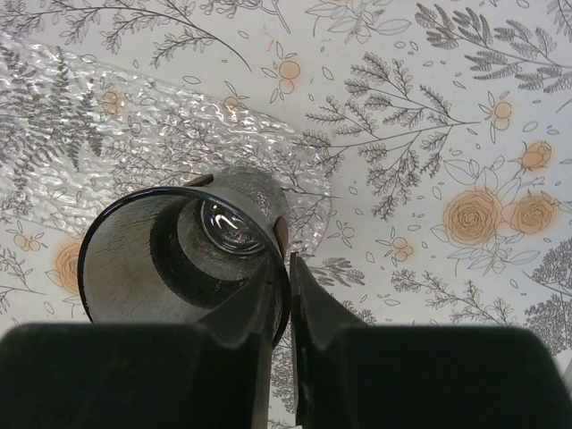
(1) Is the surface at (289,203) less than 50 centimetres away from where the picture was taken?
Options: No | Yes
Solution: Yes
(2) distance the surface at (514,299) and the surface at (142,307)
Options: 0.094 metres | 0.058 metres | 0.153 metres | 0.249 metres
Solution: 0.249 metres
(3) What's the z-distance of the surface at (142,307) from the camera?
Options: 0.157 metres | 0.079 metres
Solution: 0.157 metres
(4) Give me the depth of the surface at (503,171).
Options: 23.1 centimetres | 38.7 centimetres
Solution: 23.1 centimetres
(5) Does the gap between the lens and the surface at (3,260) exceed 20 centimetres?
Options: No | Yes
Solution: Yes
